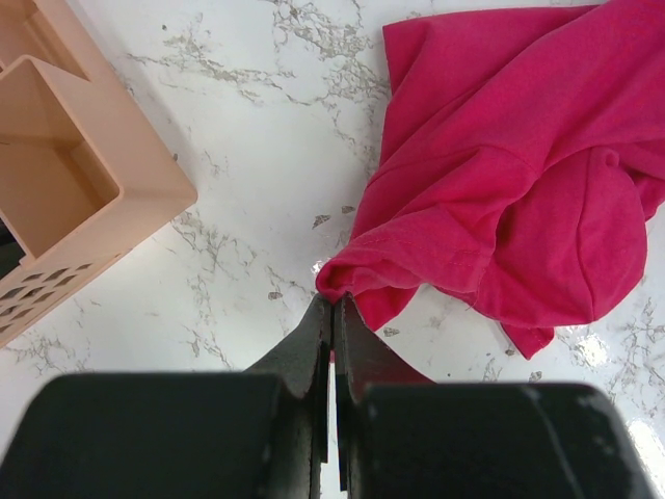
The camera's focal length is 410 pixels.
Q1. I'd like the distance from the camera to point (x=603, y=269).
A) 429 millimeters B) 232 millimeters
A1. B

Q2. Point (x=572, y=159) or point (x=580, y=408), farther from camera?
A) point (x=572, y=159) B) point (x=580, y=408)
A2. A

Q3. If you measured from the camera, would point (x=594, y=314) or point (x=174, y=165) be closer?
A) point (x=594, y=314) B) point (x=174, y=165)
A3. A

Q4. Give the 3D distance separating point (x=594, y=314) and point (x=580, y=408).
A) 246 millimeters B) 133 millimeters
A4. A

